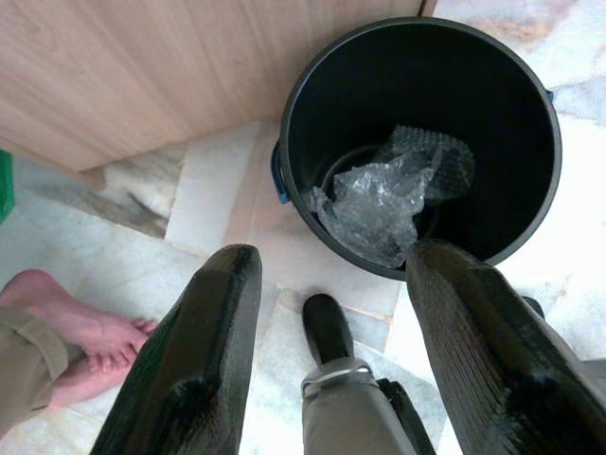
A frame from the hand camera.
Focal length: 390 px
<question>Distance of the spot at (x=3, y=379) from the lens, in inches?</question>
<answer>Maybe 17.1in.</answer>
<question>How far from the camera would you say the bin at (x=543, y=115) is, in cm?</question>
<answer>Roughly 40.2cm.</answer>
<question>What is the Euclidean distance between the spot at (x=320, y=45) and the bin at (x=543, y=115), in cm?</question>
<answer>I'd say 26.6cm.</answer>
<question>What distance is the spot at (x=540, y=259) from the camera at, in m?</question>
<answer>0.634m or so.</answer>
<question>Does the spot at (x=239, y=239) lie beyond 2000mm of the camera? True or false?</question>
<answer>false</answer>
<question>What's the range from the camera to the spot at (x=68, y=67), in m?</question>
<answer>Looks like 0.387m.</answer>
